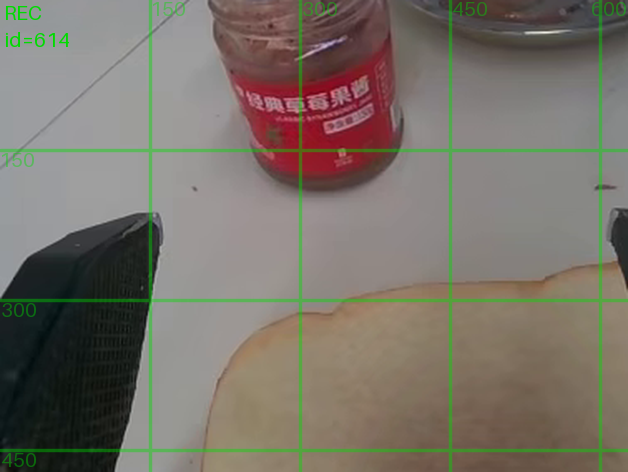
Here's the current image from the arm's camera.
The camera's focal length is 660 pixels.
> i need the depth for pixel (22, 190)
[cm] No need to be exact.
Approx. 26 cm
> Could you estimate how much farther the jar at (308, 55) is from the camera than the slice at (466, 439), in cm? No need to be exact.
Approx. 3 cm
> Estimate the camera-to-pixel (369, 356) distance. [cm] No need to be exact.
Approx. 18 cm
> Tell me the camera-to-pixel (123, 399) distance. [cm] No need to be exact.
Approx. 9 cm
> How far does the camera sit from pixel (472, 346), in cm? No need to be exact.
Approx. 17 cm
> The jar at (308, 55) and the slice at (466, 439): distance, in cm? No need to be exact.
Approx. 11 cm
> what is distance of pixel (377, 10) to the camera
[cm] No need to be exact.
Approx. 19 cm
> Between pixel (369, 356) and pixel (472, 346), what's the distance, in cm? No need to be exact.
Approx. 3 cm
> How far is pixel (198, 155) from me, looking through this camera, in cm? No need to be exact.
Approx. 26 cm
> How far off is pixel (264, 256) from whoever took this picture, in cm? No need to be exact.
Approx. 22 cm
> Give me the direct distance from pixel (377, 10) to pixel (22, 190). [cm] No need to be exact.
Approx. 16 cm
